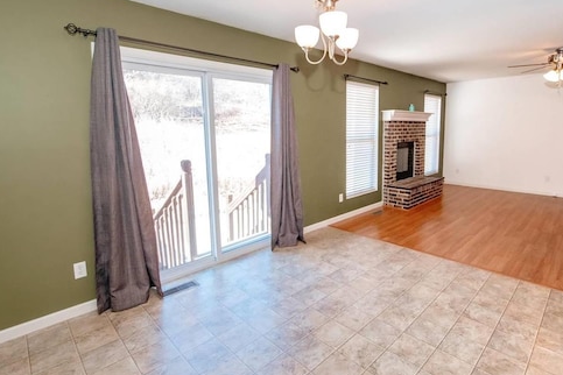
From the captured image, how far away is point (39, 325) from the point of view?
8.19 feet

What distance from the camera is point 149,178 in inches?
115

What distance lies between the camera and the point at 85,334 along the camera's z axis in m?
2.41

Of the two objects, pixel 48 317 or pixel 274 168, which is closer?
pixel 48 317

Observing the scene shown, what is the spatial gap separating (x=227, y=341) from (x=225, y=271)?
108cm

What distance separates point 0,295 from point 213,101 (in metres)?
2.15

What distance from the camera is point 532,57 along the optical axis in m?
4.10

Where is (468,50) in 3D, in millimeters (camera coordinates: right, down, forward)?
(2549, -1872, 3846)

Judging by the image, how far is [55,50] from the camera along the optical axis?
229 cm

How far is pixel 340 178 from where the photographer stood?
4588mm

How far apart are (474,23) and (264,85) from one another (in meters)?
2.30

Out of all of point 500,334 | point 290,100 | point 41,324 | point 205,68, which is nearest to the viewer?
point 500,334

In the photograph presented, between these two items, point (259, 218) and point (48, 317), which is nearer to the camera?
point (48, 317)

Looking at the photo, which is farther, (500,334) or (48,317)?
(48,317)

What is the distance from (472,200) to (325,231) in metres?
3.29

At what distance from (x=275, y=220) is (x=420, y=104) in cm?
446

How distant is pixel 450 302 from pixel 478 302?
225 mm

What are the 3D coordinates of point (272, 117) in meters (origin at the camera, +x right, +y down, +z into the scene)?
(-0.09, -0.83, 3.54)

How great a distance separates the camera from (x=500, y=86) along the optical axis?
603 centimetres

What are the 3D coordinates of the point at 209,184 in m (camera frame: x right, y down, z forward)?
(-0.73, -0.05, 3.29)

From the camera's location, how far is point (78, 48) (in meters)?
2.36

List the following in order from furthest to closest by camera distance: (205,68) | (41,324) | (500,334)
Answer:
1. (205,68)
2. (41,324)
3. (500,334)

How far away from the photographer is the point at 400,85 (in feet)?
18.1
